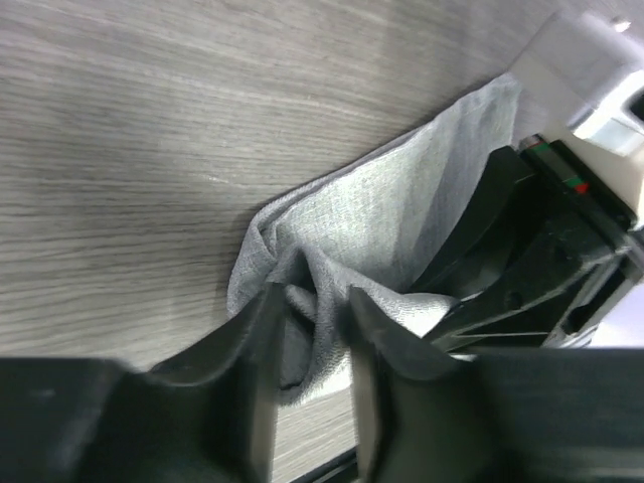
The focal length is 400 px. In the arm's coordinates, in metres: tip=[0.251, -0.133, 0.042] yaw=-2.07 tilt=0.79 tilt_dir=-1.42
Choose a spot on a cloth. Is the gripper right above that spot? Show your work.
Cloth: at (403, 221)
Spot straight below the gripper: (314, 292)
Offset right in the image ≈ 0.084 m
Offset up in the image ≈ -0.002 m
Image right, in the arm's axes = (cos(yaw), sin(yaw)) = (cos(-2.07), sin(-2.07)) = (-0.479, -0.878)
Image up, in the arm's axes = (-sin(yaw), cos(yaw)) = (0.878, -0.479)
Move = offset right × image right + offset up × image up = 0.084 × (-0.479, -0.878) + (-0.002) × (0.878, -0.479) = (-0.042, -0.073) m
Target = tip + move = (0.251, -0.133) + (-0.042, -0.073) = (0.209, -0.206) m
Distance to move = √((-0.042)² + (-0.073)²) = 0.084 m
Lined up (within 0.02 m)? 0.084 ≥ 0.02, so no
